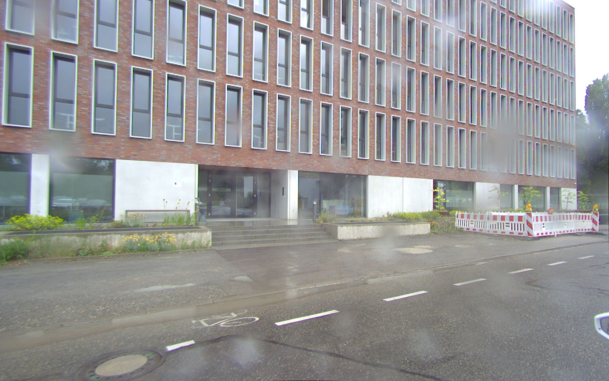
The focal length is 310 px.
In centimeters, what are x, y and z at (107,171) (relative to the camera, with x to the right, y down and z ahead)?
(-839, -86, 1311)

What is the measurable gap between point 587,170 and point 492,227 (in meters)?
71.1

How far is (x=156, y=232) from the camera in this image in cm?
973

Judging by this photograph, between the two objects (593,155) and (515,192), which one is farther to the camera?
(593,155)

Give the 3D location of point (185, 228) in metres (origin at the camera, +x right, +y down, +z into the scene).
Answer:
(-3.99, 1.12, 10.27)

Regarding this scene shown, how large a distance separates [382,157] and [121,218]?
590 inches

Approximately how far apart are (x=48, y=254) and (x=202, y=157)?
299 inches

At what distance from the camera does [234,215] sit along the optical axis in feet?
58.1

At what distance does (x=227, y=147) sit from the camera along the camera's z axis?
15.4 metres

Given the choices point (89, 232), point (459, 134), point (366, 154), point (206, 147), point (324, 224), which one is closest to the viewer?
point (89, 232)

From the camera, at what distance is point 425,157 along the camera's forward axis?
2205 cm

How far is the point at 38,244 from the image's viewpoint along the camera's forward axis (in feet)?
26.7

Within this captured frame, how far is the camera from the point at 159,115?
13.9 metres

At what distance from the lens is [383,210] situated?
66.1ft

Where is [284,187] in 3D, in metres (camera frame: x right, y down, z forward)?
(-1.19, -0.30, 16.96)

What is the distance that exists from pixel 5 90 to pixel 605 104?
3517 inches

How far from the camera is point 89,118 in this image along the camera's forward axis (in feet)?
41.9

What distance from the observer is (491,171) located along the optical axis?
2580 cm

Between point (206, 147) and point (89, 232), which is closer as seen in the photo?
point (89, 232)

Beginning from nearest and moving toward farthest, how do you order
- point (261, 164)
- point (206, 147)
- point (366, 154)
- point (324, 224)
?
point (324, 224), point (206, 147), point (261, 164), point (366, 154)

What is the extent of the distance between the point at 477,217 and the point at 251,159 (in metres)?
14.6

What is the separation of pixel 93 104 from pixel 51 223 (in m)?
5.44

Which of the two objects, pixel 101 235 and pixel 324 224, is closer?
pixel 101 235
